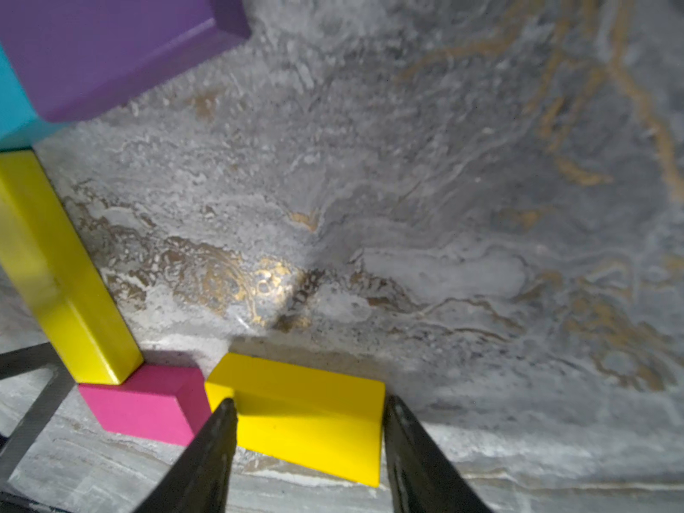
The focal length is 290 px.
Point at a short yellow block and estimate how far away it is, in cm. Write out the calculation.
Location: (306, 418)
Endpoints: (209, 402), (383, 435)
Span in the image = √((383 − 209)² + (435 − 402)²) = 177 px
Physical span ≈ 6.2 cm
Depth = focal length × physical span ÷ span in the image = 290 × 6.2 ÷ 177 = 10.2 cm
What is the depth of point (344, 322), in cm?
9.2
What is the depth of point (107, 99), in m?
0.079
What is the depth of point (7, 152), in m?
0.098
